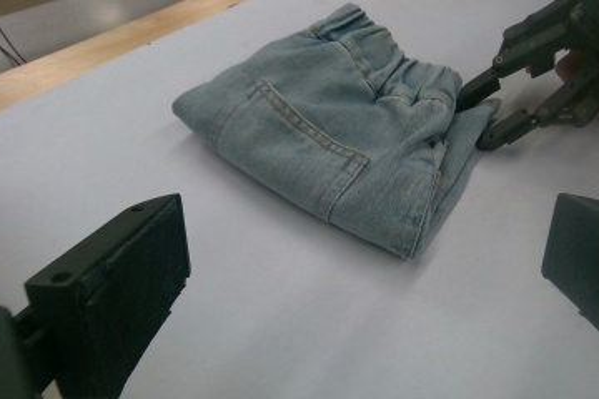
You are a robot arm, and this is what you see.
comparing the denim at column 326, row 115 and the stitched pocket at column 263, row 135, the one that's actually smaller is the stitched pocket.
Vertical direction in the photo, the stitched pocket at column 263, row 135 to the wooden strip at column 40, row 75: up.
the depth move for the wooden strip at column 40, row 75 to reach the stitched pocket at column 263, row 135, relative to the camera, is closer
